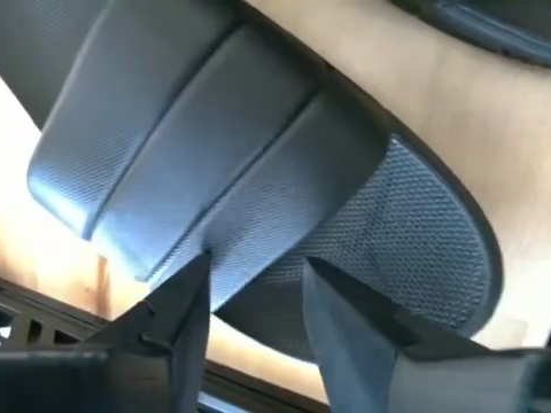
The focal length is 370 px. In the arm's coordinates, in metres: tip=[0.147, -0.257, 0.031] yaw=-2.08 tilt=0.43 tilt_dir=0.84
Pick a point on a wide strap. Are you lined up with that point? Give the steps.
Wide strap: at (202, 149)
Going straight down, the gripper lands at: (267, 270)
Error right in the image ≈ -0.020 m
Error up in the image ≈ 0.037 m
Image right, in the arm's axes = (cos(yaw), sin(yaw)) = (cos(-2.08), sin(-2.08)) = (-0.487, -0.873)
Image up, in the arm's axes = (-sin(yaw), cos(yaw)) = (0.873, -0.487)
Move = error right × image right + error up × image up = -0.020 × (-0.487, -0.873) + 0.037 × (0.873, -0.487) = (0.042, -0.001) m
Goal = tip + move = (0.147, -0.257) + (0.042, -0.001) = (0.189, -0.258) m
Length of the move = √(0.042² + (-0.001)²) = 0.042 m
Lined up (within 0.02 m)? 0.042 ≥ 0.02, so no
